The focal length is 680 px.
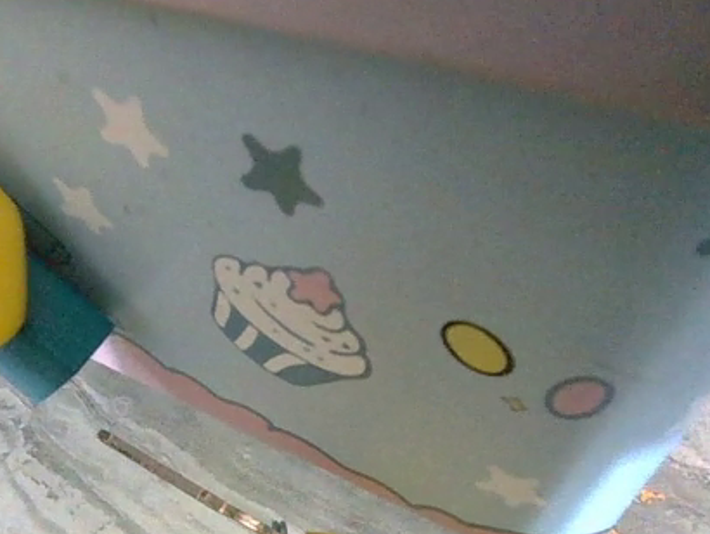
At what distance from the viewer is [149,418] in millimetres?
150

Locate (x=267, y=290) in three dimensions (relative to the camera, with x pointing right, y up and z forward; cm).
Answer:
(-0.8, -0.2, 6.1)

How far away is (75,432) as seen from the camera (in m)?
0.151

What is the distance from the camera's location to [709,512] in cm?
13.1

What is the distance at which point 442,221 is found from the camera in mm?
47

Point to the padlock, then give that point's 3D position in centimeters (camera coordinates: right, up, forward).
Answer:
[58,340], at (-3.2, -0.8, 6.9)

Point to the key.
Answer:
[186, 486]

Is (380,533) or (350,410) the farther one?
(380,533)

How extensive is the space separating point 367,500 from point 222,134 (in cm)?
10.7

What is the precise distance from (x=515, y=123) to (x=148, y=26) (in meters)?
0.025

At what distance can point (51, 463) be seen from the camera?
0.489 feet

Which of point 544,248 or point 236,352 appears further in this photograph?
point 236,352

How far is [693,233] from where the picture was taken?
4.1cm

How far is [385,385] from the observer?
0.063 metres

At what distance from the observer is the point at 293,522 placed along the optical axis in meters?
0.139

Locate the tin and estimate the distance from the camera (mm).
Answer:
[419, 236], 49 mm

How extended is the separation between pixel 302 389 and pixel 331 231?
0.92 inches

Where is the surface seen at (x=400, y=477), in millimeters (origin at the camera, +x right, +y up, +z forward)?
(5, -23, 73)

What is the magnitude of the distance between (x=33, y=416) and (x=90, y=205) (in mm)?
111
